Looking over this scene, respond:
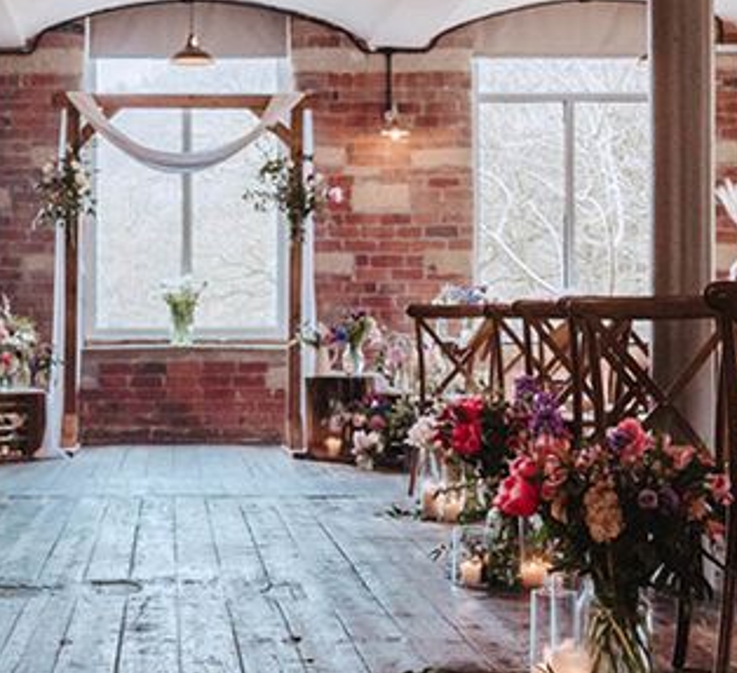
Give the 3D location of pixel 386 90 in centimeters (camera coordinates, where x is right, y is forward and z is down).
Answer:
(14, 1417, -196)

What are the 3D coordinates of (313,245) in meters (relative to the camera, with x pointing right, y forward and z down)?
(-0.43, 14.01, -0.72)

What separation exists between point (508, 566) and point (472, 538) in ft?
1.09

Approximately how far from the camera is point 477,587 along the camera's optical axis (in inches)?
229

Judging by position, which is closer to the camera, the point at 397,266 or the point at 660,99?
the point at 660,99

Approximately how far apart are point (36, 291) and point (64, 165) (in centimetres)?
128

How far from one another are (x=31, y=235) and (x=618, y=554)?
10.6 m

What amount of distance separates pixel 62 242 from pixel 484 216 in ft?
11.0

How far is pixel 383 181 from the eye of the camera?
14.1 metres

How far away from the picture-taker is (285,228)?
1410cm

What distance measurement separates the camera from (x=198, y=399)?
1391 centimetres

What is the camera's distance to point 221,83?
14.4m

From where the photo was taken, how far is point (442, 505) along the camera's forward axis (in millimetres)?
7445

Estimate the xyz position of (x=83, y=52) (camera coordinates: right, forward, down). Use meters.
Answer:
(-2.22, 13.98, -2.22)

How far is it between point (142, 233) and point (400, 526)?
23.2 feet

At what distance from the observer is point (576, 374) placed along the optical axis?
5.12 m

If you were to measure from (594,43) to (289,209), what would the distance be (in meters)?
2.89

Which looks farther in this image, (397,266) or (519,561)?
(397,266)

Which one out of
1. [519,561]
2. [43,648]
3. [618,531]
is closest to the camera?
[618,531]

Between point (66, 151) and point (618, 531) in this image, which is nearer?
point (618, 531)

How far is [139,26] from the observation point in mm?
14001

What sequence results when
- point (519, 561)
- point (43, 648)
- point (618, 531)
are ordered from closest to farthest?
point (618, 531) < point (43, 648) < point (519, 561)

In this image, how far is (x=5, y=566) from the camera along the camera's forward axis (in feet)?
21.1
